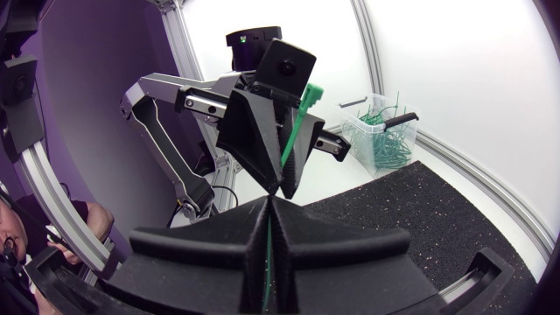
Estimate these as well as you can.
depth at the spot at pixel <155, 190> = 150.0 cm.
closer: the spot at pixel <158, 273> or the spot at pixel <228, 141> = The spot at pixel <158, 273>.
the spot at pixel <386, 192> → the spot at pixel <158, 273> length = 52.0 cm.
